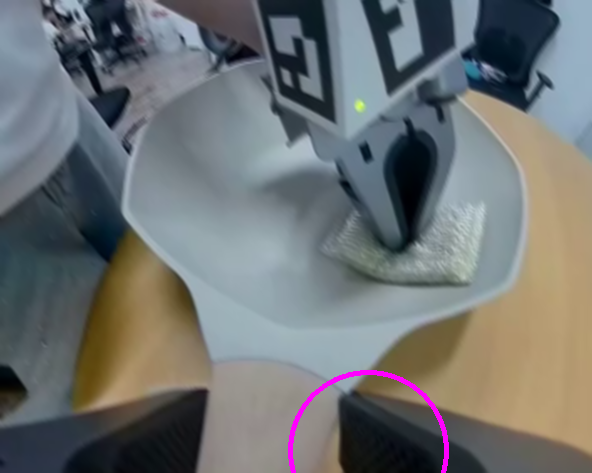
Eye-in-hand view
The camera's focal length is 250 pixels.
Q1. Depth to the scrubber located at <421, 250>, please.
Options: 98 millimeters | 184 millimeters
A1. 184 millimeters

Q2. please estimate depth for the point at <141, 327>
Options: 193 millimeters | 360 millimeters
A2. 193 millimeters

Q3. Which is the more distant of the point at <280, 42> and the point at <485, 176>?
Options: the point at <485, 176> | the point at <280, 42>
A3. the point at <485, 176>

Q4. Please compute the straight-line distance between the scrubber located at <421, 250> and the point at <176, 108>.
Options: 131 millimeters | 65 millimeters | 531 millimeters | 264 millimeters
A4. 264 millimeters

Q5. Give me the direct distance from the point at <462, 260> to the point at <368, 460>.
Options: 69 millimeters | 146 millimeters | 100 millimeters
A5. 146 millimeters

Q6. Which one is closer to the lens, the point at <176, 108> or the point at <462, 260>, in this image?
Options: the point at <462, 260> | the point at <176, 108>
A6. the point at <462, 260>

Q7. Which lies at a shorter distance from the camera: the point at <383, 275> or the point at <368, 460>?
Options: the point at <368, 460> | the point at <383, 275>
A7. the point at <368, 460>

